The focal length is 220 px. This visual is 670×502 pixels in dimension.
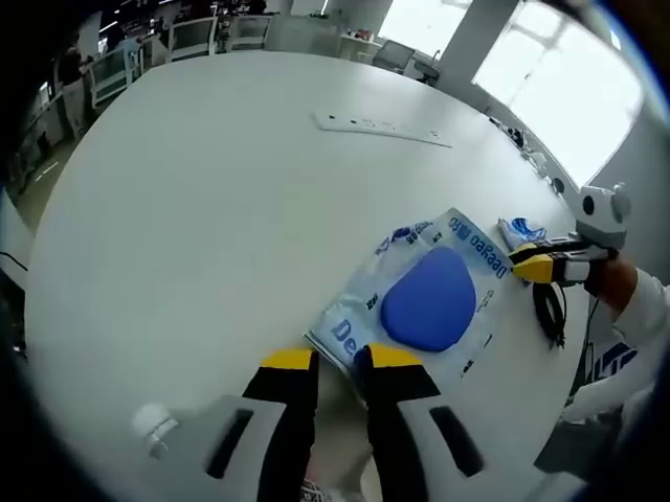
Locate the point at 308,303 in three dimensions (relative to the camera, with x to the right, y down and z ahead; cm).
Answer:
(-2.3, 3.8, 14.7)

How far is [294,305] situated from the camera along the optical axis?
144mm

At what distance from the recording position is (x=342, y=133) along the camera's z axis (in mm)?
275

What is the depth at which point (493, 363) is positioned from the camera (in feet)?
0.531

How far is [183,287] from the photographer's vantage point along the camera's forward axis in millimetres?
124

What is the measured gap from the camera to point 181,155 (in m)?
0.179

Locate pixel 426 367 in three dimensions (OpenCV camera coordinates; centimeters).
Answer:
(6.3, 8.8, 13.8)

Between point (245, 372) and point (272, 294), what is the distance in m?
0.057

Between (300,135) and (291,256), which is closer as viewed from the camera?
(291,256)

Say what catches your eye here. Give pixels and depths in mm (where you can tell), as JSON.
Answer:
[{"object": "small blue-and-white wrapped pack", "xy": [520, 229]}, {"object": "round white table", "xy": [209, 209], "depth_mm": 160}, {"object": "long white power strip", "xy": [382, 129], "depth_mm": 319}]

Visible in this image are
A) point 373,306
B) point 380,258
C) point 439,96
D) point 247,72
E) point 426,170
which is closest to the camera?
point 373,306

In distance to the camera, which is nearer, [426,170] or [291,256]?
[291,256]

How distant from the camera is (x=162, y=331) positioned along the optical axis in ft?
0.340

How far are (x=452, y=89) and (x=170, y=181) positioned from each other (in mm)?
2970

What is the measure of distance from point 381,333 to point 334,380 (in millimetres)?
45

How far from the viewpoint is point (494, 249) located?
0.660ft

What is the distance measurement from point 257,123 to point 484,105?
2790mm

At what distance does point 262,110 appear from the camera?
259mm
